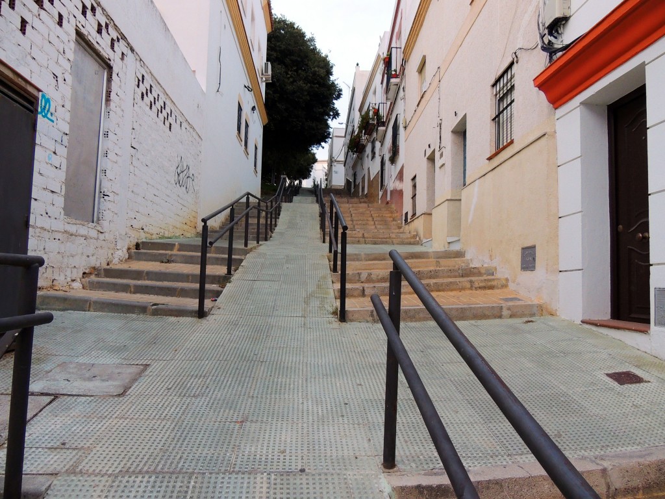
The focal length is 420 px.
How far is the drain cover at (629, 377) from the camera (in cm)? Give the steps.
Opposite edges: (605, 374), (648, 381)
Actual size ≈ 29.3 cm
Size in pixels = sqrt((648 - 605)^2 + (381 - 374)^2) = 44 px
Distance = focal length * actual size / size in pixels = 420 * 29.3 / 44 = 279.7 cm
